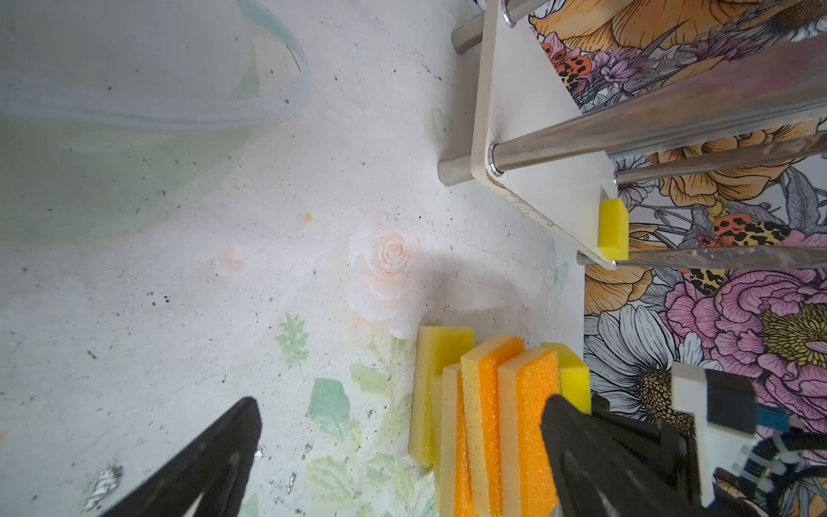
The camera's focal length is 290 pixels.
Measured against the claw, the metal post at pixel [466, 36] lies right.
Distance from the claw tips to the orange sponge at pixel [504, 347] is estimated at 6.5 inches.
Only counting the approach direction, the metal post at pixel [466, 36] is forward of the fingertip plane by 13.5 inches.
To face the metal post at pixel [466, 36] head-on, the arm should shift in its camera frame up.
